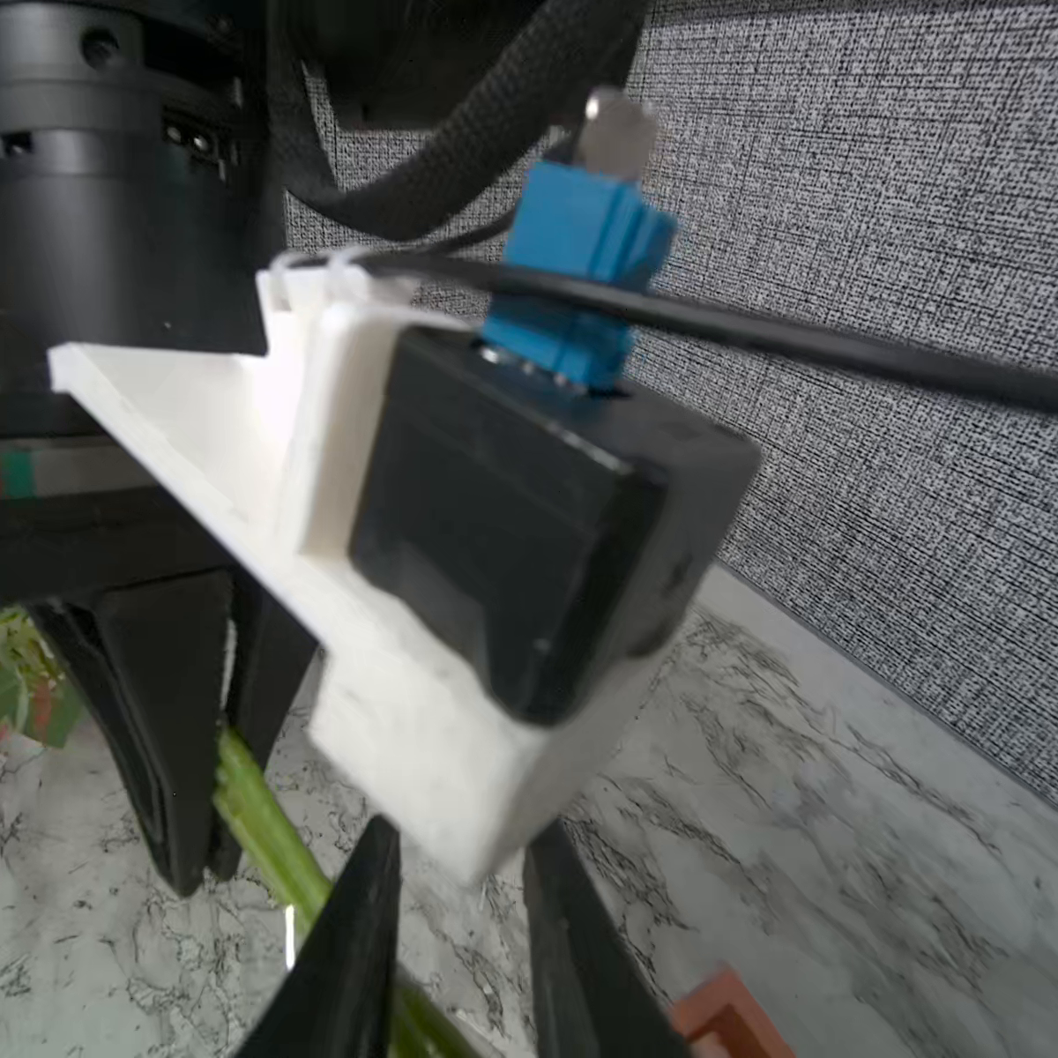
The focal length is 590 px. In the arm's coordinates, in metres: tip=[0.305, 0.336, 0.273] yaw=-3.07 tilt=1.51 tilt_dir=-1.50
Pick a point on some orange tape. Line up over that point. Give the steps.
Orange tape: pixel (731, 1022)
Where the gripper would land: (470, 851)
Offset right in the picture ≈ 0.129 m
Offset up in the picture ≈ 0.064 m (measured in the arm's xy plane; from this camera angle, the point appears below the landing spot)
Picture right, in the arm's axes = (cos(yaw), sin(yaw)) = (cos(-3.07), sin(-3.07)) = (-0.997, -0.072)
Picture up, in the arm's axes = (-sin(yaw), cos(yaw)) = (0.072, -0.997)
Move = offset right × picture right + offset up × picture up = 0.129 × (-0.997, -0.072) + 0.064 × (0.072, -0.997) = (-0.124, -0.073) m
Target = tip + move = (0.305, 0.336) + (-0.124, -0.073) = (0.181, 0.263) m
Length of the move = √((-0.124)² + (-0.073)²) = 0.144 m
Already lined up (within 0.02 m)? 0.144 ≥ 0.02, so no
